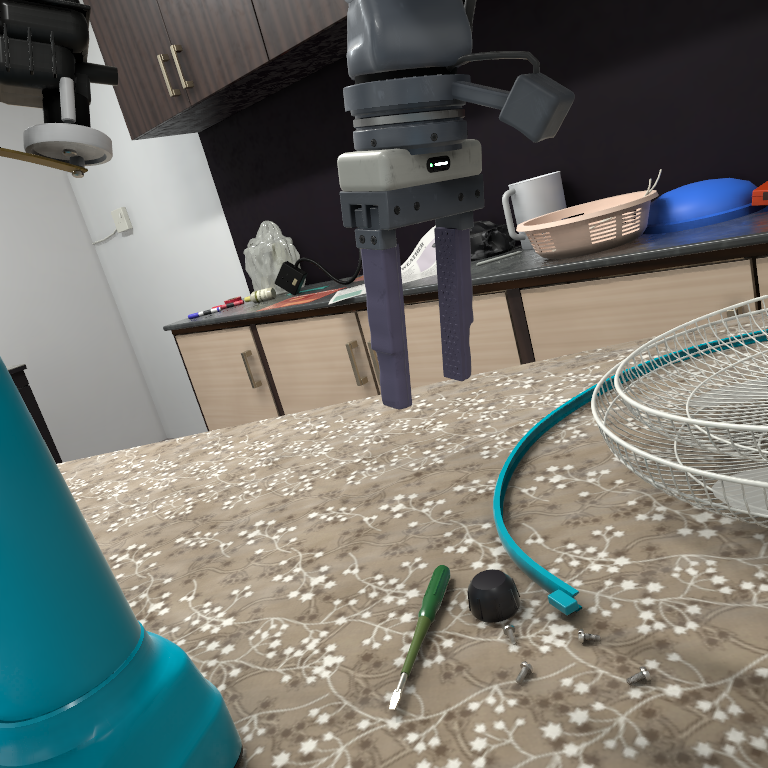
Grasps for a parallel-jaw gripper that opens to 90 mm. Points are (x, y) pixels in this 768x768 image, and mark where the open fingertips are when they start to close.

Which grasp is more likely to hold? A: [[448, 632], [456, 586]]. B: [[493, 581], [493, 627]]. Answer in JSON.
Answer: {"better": "B", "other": "misses"}

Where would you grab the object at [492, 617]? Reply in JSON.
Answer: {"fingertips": [[454, 613], [535, 594]]}

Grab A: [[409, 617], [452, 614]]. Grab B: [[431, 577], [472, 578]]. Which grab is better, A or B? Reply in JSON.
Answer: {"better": "A", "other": "off_balance"}

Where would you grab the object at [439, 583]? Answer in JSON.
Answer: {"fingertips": [[403, 635], [443, 635]]}

